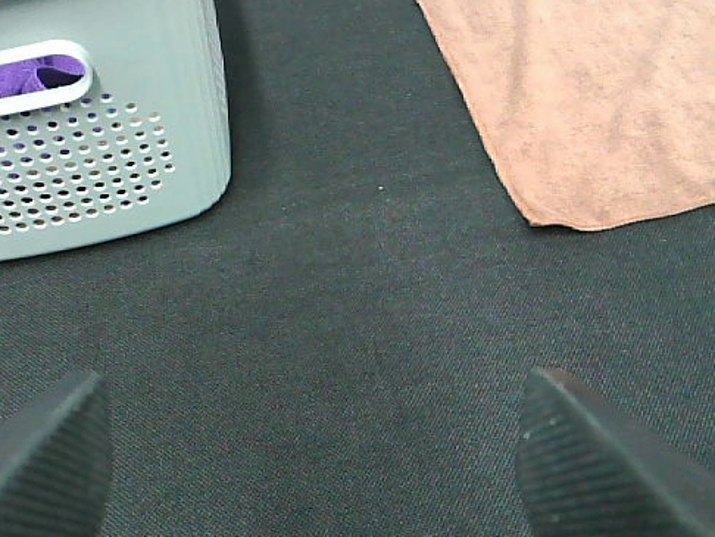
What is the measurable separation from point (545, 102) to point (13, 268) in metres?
0.383

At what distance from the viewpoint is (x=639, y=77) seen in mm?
554

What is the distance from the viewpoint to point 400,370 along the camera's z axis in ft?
1.320

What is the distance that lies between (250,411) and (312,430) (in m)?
0.035

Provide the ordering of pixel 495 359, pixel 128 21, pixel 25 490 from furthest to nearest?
pixel 495 359 > pixel 128 21 > pixel 25 490

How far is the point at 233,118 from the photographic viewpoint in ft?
1.734

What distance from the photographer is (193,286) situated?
1.430 ft

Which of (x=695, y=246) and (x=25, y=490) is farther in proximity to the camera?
(x=695, y=246)

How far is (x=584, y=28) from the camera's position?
59.1 centimetres

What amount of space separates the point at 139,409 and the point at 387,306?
0.150m

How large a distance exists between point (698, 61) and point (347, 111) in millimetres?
269

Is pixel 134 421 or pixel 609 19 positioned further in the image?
pixel 609 19

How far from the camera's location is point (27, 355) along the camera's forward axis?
1.337ft

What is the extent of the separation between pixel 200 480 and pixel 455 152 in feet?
0.907

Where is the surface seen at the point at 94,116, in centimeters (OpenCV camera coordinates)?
(-13.9, -8.0, 37.5)

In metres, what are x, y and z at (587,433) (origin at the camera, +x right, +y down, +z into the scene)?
(0.030, 0.021, 0.099)

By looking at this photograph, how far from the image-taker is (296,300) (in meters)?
0.430

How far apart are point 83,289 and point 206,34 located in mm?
170

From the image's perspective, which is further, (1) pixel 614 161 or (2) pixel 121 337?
(1) pixel 614 161

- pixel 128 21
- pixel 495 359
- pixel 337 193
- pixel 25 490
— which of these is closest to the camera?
pixel 25 490

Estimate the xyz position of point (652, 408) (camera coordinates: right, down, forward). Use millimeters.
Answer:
(151, 71, 391)

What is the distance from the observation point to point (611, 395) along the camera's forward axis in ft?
1.297

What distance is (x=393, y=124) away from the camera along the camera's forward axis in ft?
1.718
